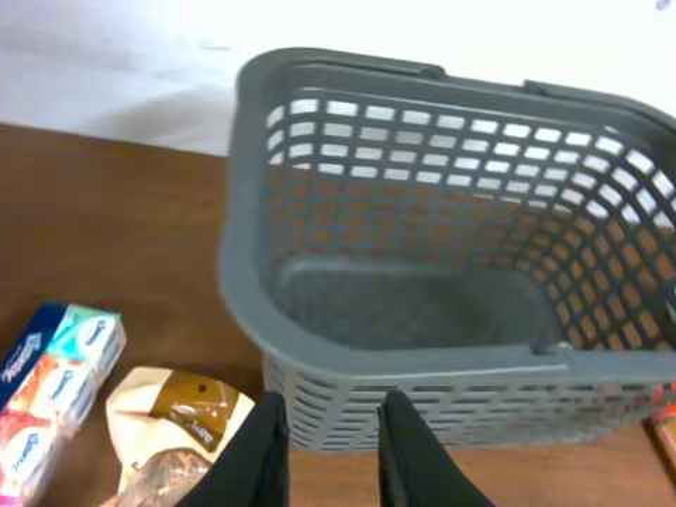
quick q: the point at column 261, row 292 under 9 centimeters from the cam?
No
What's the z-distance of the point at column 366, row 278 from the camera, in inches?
Approx. 22.2 inches
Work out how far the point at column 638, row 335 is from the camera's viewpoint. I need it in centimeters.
Approx. 45.0 centimeters
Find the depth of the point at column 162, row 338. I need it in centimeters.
Approx. 49.5 centimeters
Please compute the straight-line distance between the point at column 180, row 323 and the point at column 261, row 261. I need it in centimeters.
Approx. 30.7 centimeters
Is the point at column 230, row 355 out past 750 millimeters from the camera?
No
